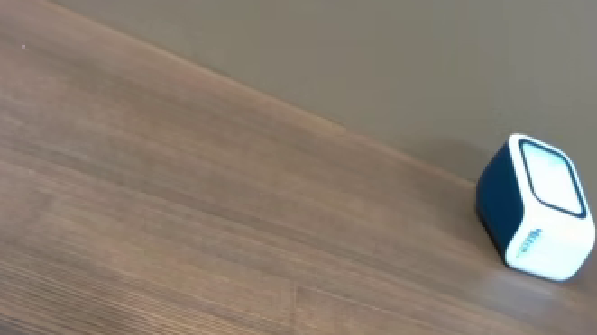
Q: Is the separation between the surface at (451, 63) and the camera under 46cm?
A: Nope
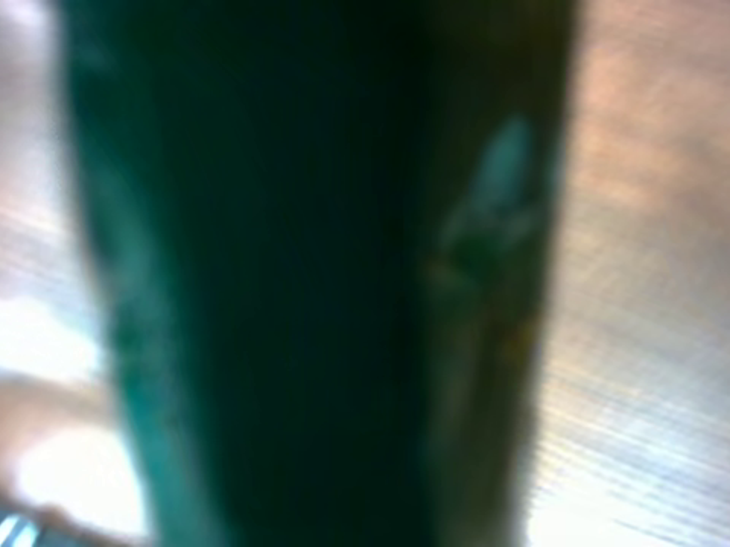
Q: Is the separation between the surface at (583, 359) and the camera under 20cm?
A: Nope
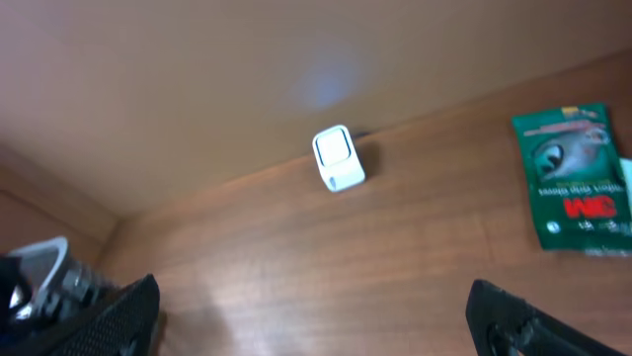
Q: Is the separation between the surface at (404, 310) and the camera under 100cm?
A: Yep
